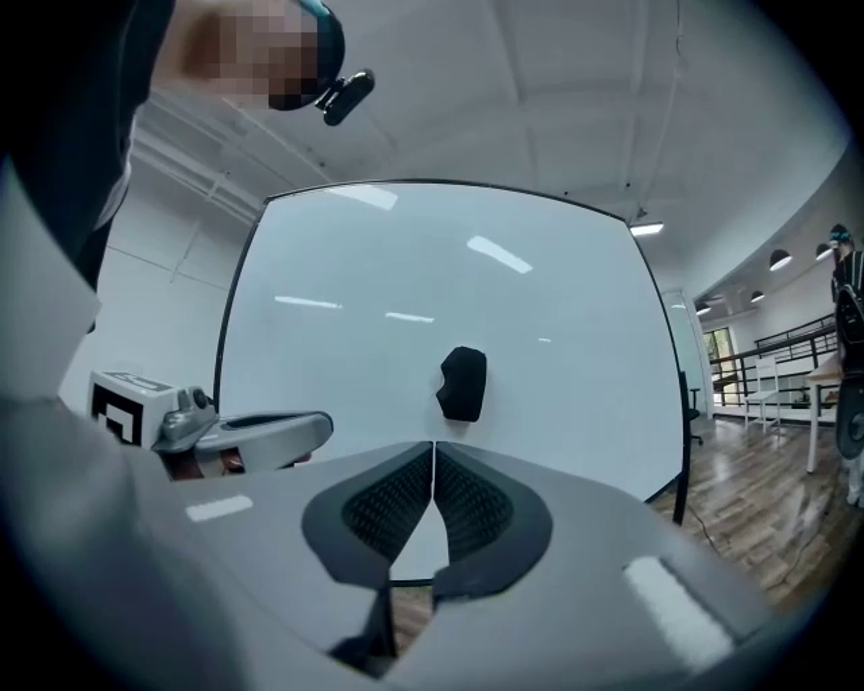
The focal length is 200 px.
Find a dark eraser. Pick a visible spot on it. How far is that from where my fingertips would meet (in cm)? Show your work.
Where the fingertips would meet: at (420, 438), depth ≈ 10.7 cm
Dark eraser: at (462, 385), depth ≈ 31.3 cm
Ahead = object depth − fingertip depth = 31.3 − 10.7 = 20.6 cm
Right of the fingertips ≈ 5.2 cm
Down from the fingertips ≈ 1.3 cm
Straight-line distance = √(ahead² + right² + down²) = √(20.6² + 5.2² + 1.3²) = 21.3 cm
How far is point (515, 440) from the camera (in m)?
0.333
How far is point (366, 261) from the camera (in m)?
0.402
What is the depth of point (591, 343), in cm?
39.7
